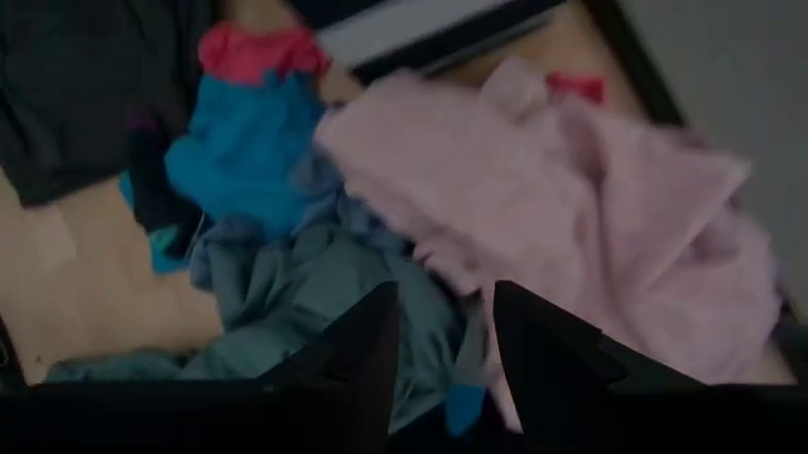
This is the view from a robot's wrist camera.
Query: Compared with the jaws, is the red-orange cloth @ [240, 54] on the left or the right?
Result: left
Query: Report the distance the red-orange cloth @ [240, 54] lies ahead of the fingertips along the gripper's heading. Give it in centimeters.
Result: 36.1 centimeters
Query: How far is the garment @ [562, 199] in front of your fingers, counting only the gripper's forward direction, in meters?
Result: 0.209 meters
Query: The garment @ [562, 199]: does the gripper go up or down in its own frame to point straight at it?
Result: down
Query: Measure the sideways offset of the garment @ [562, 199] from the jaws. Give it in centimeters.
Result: 10.9 centimeters right
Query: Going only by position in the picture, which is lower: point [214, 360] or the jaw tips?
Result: point [214, 360]
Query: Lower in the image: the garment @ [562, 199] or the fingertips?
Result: the fingertips
